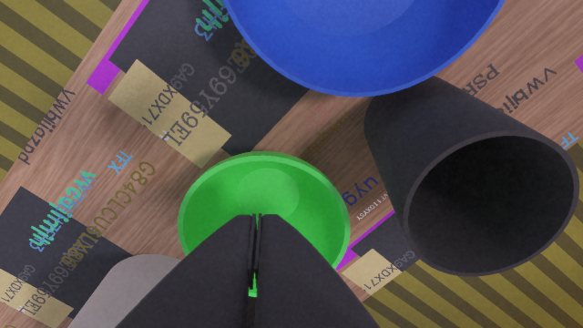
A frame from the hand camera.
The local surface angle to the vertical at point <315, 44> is 45°.
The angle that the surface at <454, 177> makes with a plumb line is 2°.
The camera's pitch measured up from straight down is 26°.
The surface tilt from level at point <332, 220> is 62°.
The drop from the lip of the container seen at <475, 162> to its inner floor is 82 mm.
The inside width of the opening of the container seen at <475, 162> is 52 mm.
